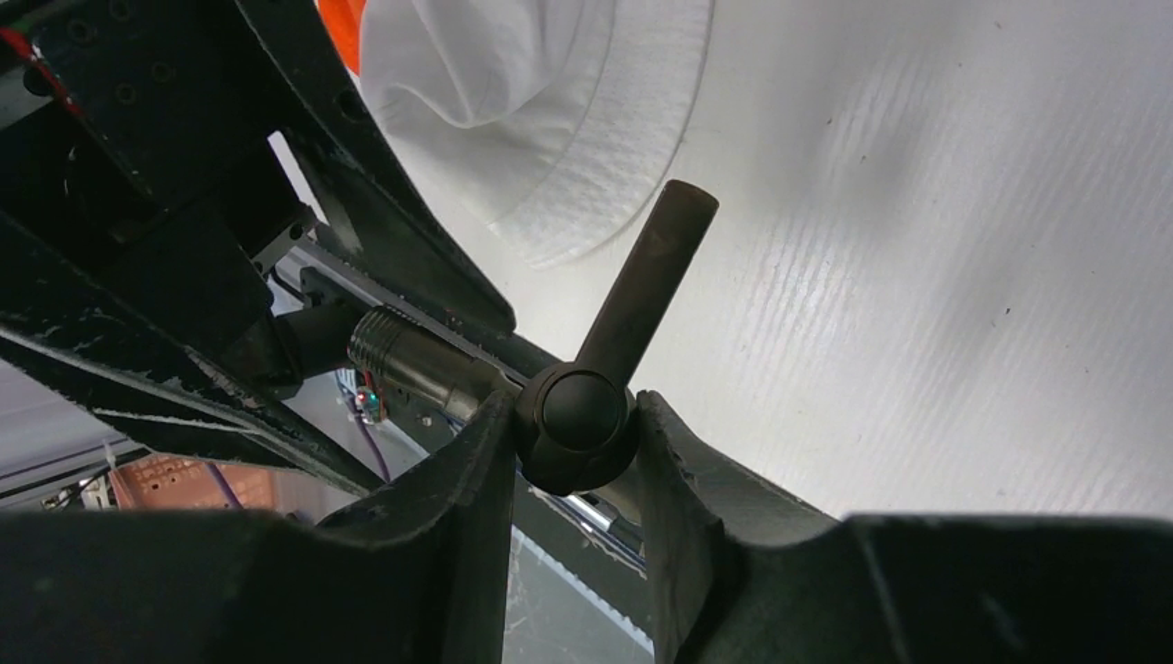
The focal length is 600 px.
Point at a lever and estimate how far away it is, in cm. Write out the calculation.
Position in the image: (576, 401)
Edge pixels: (554, 492), (641, 230)
Span in pixels = √((641 − 554)² + (492 − 230)²) = 276 px
Actual span ≈ 6.1 cm
Distance = focal length × actual span / span in pixels = 600 × 6.1 / 276 = 13.3 cm
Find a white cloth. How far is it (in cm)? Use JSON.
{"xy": [531, 93], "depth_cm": 29.1}
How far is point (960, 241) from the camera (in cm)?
22.1
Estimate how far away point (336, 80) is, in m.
0.162
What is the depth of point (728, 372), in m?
0.305
